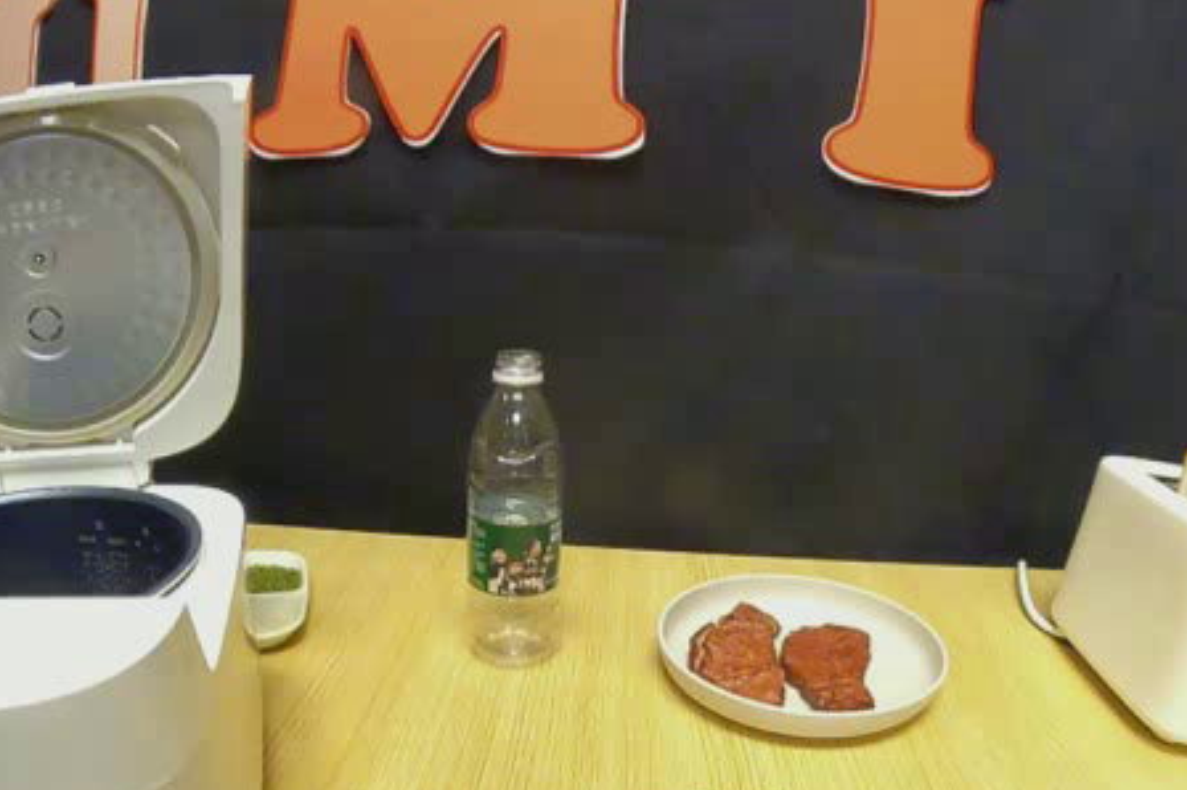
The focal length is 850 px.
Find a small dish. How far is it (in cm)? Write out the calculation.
Pixel: (804, 603)
Opposite edges: (661, 657), (947, 657)
Apparent size = 947 - 661 = 286 px
Physical size ≈ 20.5 cm
Depth = focal length · physical size / apparent size = 850 · 20.5 / 286 = 60.9 cm
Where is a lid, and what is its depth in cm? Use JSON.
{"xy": [51, 197], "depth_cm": 32.5}
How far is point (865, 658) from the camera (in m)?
0.573
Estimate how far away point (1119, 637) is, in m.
0.530
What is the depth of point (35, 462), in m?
0.399
